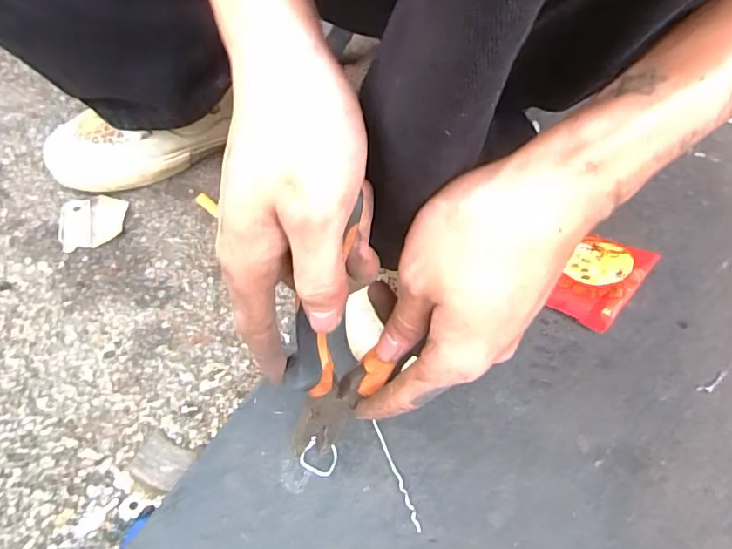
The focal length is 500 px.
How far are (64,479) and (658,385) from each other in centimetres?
39.8

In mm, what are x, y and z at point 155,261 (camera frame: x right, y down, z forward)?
(-180, -11, 432)

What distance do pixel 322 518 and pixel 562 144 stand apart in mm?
236

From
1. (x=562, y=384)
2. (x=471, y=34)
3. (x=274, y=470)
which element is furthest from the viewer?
(x=562, y=384)

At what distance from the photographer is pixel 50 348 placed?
0.378 metres

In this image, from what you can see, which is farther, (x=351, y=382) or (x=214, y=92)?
(x=214, y=92)

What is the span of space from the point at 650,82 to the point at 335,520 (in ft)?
0.864

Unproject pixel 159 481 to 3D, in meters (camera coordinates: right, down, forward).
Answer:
(-0.129, 0.129, 0.314)

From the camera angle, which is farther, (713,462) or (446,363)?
(713,462)

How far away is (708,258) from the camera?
0.434 meters

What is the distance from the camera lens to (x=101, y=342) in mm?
383

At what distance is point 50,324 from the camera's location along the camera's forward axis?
391 millimetres

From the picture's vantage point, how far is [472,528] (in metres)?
0.288

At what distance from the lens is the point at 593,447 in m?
0.319

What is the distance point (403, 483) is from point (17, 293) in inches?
13.39

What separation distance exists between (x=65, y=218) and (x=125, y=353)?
0.540 ft

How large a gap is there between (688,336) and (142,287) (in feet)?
1.401

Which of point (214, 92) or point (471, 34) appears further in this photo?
point (214, 92)

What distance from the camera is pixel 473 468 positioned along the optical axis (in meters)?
0.310

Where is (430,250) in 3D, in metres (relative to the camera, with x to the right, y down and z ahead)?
(0.025, -0.009, 0.198)

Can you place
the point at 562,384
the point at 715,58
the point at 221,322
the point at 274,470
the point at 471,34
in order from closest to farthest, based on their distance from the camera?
the point at 471,34, the point at 715,58, the point at 274,470, the point at 562,384, the point at 221,322

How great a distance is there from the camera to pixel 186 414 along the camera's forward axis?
34.7cm

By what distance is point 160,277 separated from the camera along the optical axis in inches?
16.58
